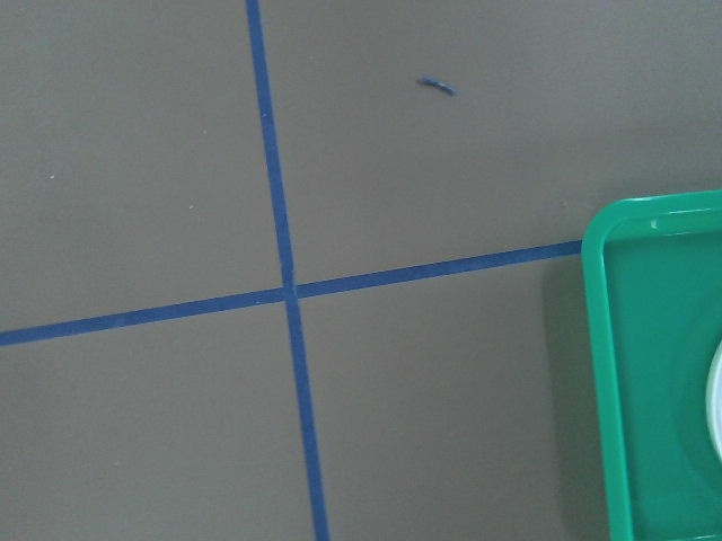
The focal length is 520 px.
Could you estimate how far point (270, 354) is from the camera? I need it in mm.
382mm
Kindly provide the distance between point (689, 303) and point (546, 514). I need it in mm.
186mm
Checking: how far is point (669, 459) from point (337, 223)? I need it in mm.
294mm
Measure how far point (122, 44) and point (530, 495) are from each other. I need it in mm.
451mm
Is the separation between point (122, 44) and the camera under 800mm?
yes
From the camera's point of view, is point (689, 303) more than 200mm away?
yes
